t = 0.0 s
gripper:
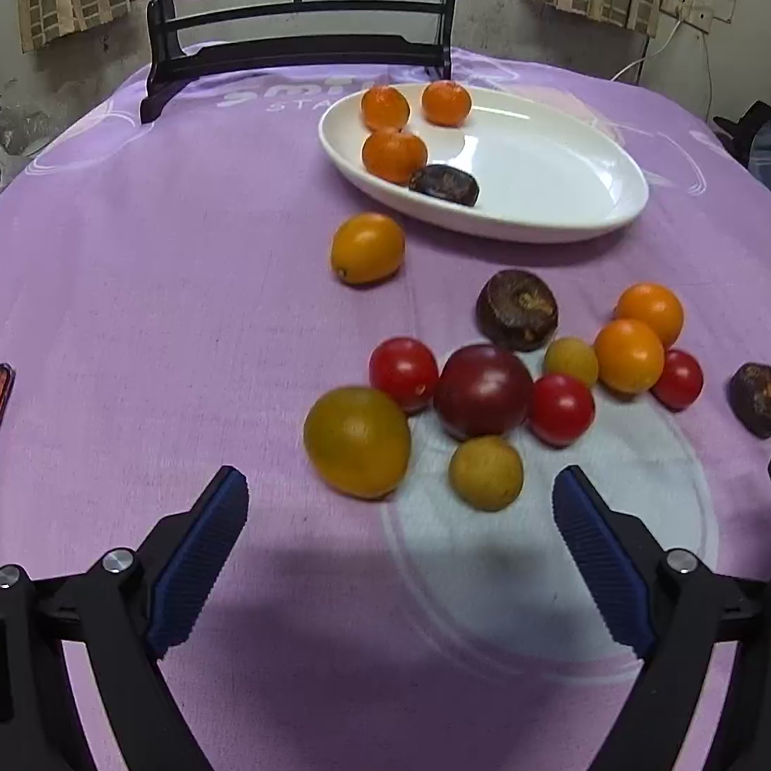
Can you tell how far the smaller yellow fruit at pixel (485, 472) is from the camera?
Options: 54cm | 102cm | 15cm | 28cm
15cm
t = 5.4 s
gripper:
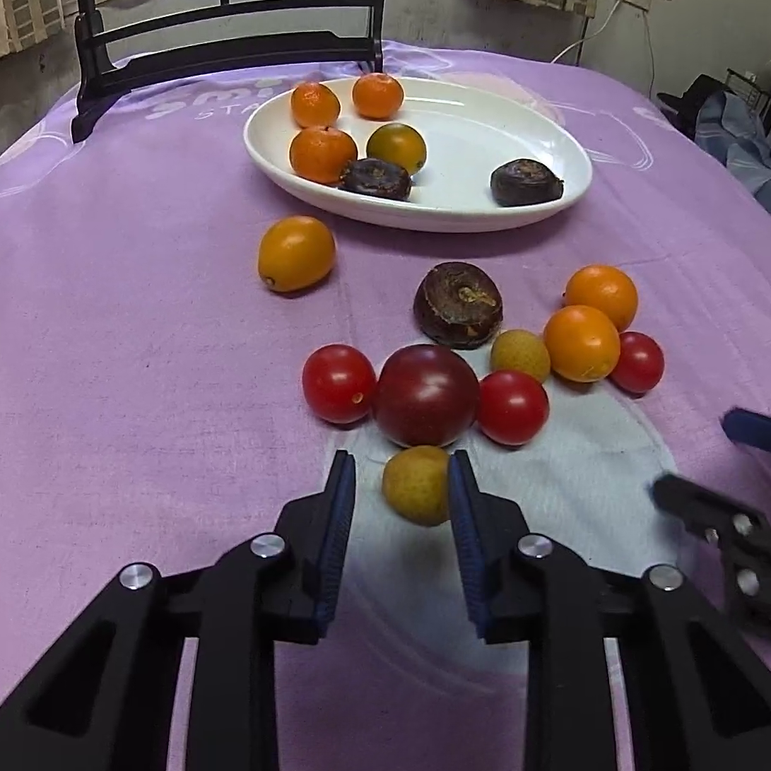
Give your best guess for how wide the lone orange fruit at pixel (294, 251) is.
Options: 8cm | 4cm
4cm
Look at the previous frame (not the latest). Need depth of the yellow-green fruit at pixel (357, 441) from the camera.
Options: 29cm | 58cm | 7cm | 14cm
14cm
